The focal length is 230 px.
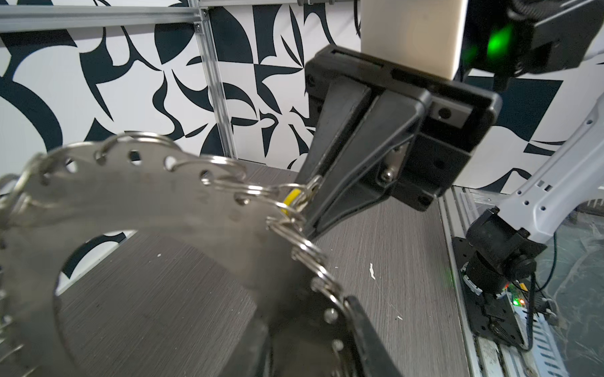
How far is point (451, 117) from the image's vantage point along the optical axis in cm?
10.8

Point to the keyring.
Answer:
(173, 205)

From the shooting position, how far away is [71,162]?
6.5 cm

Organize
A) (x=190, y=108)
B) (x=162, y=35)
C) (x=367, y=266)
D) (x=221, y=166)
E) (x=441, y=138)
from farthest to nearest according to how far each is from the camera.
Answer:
(x=190, y=108) > (x=162, y=35) > (x=367, y=266) > (x=441, y=138) > (x=221, y=166)

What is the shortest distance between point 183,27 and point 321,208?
2.454ft

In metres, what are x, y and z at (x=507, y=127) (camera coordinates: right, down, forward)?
(0.513, -0.143, 0.540)

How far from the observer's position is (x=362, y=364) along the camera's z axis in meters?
0.06

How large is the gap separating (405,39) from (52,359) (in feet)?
0.64

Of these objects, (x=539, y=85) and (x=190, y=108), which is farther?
(x=190, y=108)

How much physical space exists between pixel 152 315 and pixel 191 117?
1.701 feet

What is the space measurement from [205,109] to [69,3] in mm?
362

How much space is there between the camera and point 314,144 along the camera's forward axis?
10.5cm

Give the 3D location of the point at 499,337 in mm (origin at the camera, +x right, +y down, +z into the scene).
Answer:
(310, 220, 349)

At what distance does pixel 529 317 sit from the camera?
342 millimetres

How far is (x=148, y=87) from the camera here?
1.849 ft

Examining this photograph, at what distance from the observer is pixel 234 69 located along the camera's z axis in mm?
707

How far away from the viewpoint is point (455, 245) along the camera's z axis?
0.48 meters
